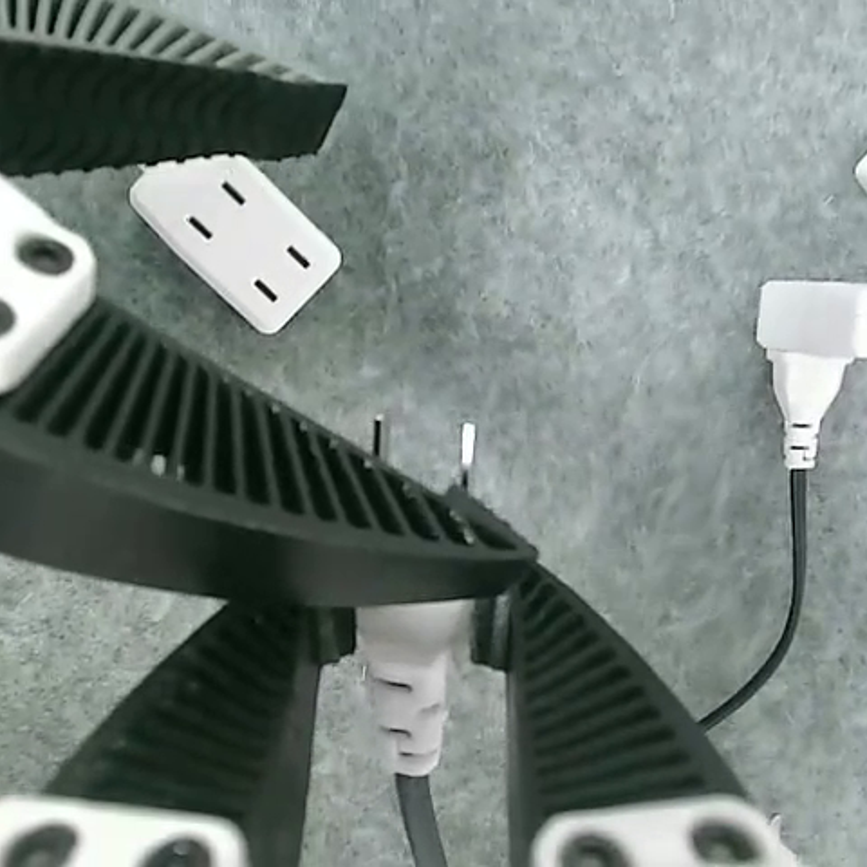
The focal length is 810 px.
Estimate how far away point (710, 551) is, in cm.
27.3
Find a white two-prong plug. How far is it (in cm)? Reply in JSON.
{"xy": [414, 678], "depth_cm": 12.6}
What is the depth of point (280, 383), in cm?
23.8
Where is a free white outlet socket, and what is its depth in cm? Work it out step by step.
Position in the image: (233, 237)
Opposite edges: (191, 269), (274, 186)
Size in the image = √((274 − 191)² + (269 − 186)²) = 117 px
True size ≈ 3.0 cm
Distance from the camera = focal length × true size / size in the image = 810 × 3.0 / 117 = 20.8 cm
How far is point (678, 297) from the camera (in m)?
0.257
